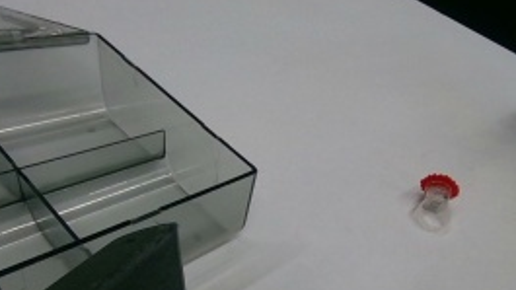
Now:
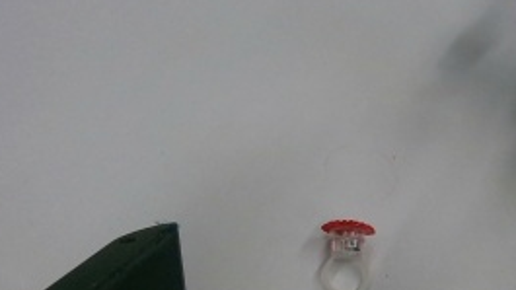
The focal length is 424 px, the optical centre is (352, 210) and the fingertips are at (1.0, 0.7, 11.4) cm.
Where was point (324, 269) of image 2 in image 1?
[415, 211]
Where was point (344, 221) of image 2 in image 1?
[441, 175]
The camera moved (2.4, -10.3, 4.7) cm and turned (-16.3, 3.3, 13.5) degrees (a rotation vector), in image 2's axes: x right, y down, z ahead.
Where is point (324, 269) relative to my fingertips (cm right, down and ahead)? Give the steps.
In image 1: (415, 211)
Lens distortion: small
Corrected for the turn = (415, 211) rotated by (16.3, -3.3, -13.5) degrees = (376, 76)
Shift in y = 76 - 269 = -193 px
Pixels from centre = 76 - 210 = -134 px
Depth = (focal length · move down - pixels from centre · move ahead) / shift = (424 · (-10.3) - (-134) · 4.7) / (-193) = (-4367.2 - (-629.8)) / (-193) = -3737.4 / (-193) = 19.4 cm
Right of the camera = (x - centre x) · depth / focal length = (324 - 352) · 19.4 / 424 = -1.3 cm
Down from the camera = (y - centre y) · depth / focal length = (269 - 210) · 19.4 / 424 = 2.7 cm
Offset = (right, down, depth) - fingertips = (-1.3, 2.7, 19.4) - (1.0, 0.7, 11.4) = (-2.3, 2.0, 8.0) cm
Is that point where the fingertips would close? no
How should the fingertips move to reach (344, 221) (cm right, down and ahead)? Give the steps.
In image 1: (441, 175)
Lens distortion: small
Corrected for the turn = (441, 175) rotated by (16.3, -3.3, -13.5) degrees = (395, 30)
Shift in y = 30 - 221 = -191 px
Pixels from centre = 30 - 210 = -180 px
Depth = (focal length · move down - pixels from centre · move ahead) / shift = (424 · (-10.3) - (-180) · 4.7) / (-191) = (-4367.2 - (-846)) / (-191) = -3521.2 / (-191) = 18.4 cm
Right of the camera = (x - centre x) · depth / focal length = (344 - 352) · 18.4 / 424 = -0.3 cm
Down from the camera = (y - centre y) · depth / focal length = (221 - 210) · 18.4 / 424 = 0.5 cm
Offset = (right, down, depth) - fingertips = (-0.3, 0.5, 18.4) - (1.0, 0.7, 11.4) = (-1.3, -0.2, 7.0) cm
Is that point where the fingertips would close? no
